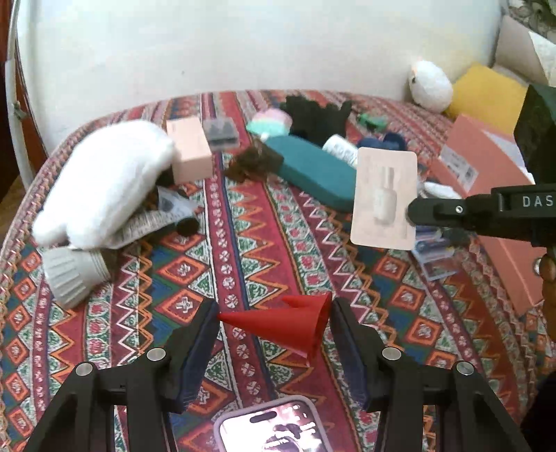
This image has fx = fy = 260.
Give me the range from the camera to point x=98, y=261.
Close to 19.5 cm.
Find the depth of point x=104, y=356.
Somewhere near 16.9 cm.
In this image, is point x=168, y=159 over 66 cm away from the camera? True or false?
false
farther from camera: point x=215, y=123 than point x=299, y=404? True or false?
true
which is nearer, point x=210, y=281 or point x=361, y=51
Point x=210, y=281, it seems.
